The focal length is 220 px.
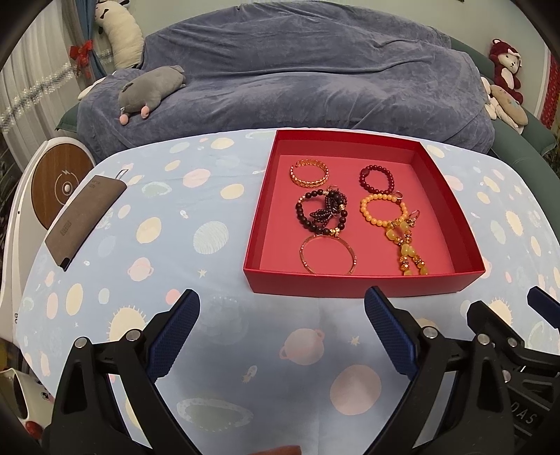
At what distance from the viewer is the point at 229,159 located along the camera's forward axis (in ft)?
1.167

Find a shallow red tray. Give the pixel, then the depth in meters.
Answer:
(353, 287), 0.174 meters

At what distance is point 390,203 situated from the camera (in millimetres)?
269

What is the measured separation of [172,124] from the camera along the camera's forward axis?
2.504 feet

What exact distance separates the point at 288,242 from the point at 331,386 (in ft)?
0.517

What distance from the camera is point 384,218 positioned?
0.834 ft

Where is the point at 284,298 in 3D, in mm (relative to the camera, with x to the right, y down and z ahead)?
(4, 69, 202)

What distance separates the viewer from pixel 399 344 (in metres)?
0.064

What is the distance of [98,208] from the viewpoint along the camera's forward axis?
0.292 metres

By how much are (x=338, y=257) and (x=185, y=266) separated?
0.174 m

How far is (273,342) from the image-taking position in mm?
176

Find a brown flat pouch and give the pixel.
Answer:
[84,217]

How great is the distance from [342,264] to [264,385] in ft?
0.477

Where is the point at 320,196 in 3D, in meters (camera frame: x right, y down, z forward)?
(0.053, -0.042, 0.284)

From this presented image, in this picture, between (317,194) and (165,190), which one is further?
(165,190)

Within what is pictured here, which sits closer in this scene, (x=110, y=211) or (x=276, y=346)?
(x=276, y=346)

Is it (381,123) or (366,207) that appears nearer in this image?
(366,207)

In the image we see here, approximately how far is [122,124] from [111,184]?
732mm

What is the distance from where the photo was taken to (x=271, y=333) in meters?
0.182
